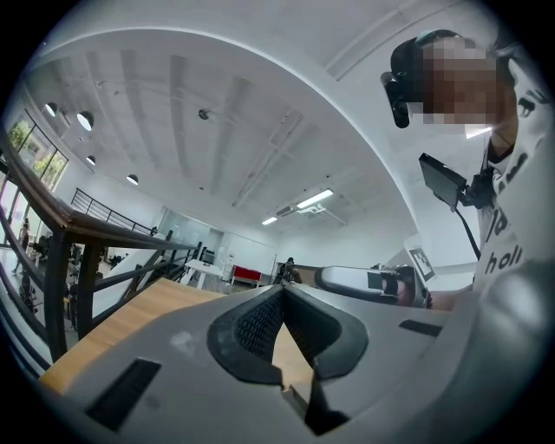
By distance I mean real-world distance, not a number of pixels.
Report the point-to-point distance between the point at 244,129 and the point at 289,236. They're about 487 cm apart.
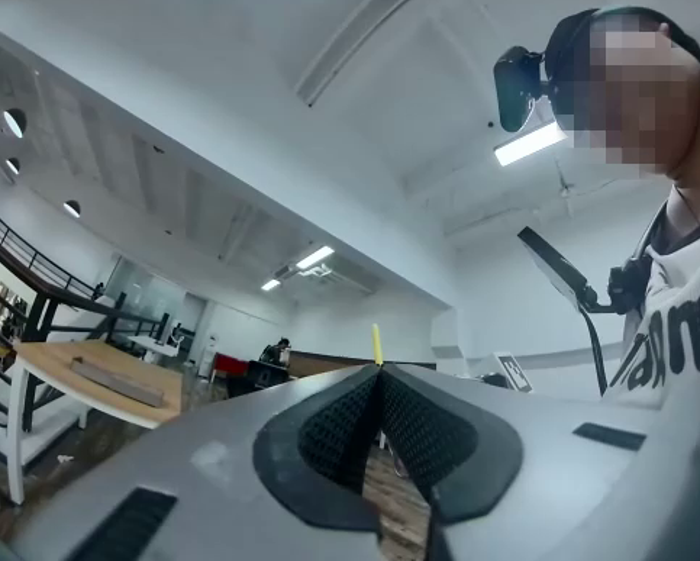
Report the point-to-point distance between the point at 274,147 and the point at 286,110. They're about 51 cm apart.
